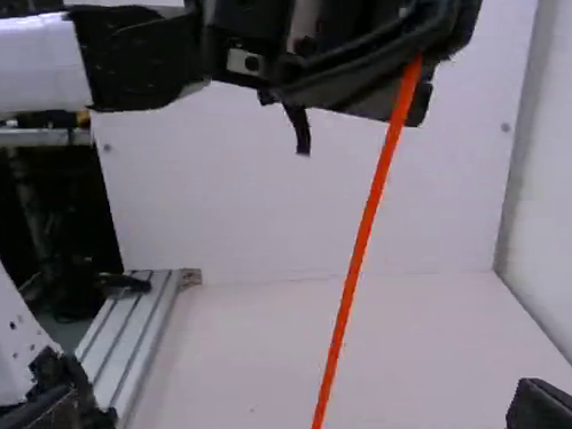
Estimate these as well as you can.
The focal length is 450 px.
Question: how far away is the point at (39, 126) from the camera in this shot
(1) 196.2in (2) 114.8in (3) 67.2in
Answer: 3

Question: Distance, the point at (169, 0) to the point at (423, 327)?
(1) 7.6in (2) 4.1in (3) 27.1in (4) 14.4in
Answer: 3

Question: How far off is the point at (71, 262) from whoever took this picture?
(1) 166.8in (2) 79.0in
Answer: 2

Question: Tell me the distance from the camera to the point at (85, 59).
(1) 99.8in (2) 10.4in (3) 22.1in (4) 47.0in
Answer: 2

Question: Which is more close to camera, the point at (486, 57) or the point at (64, 311)?
(1) the point at (486, 57) (2) the point at (64, 311)
Answer: 1

